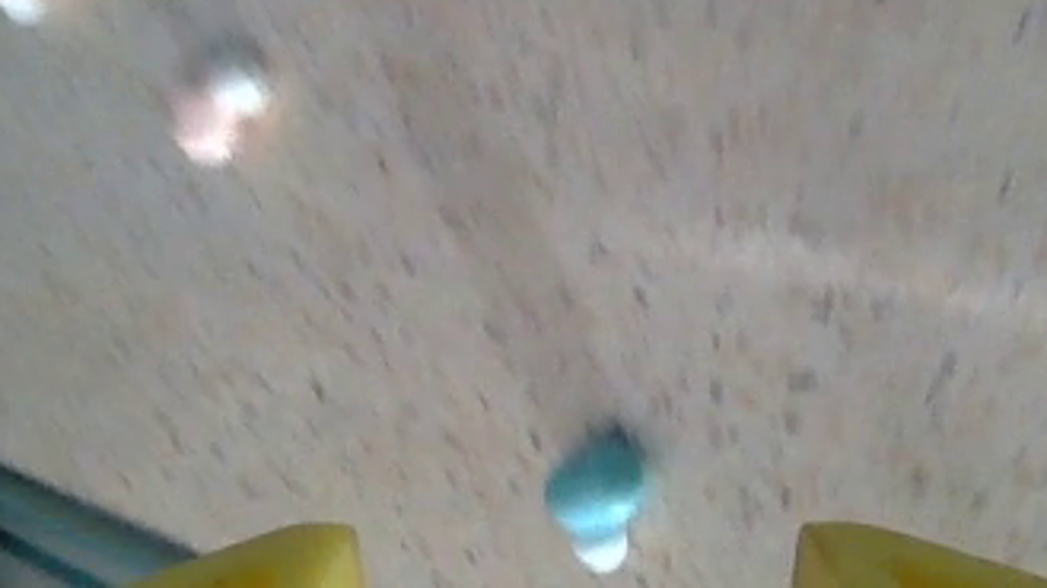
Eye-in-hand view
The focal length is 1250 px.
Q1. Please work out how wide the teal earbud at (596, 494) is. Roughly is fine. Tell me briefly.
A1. About 0.02 meters across.

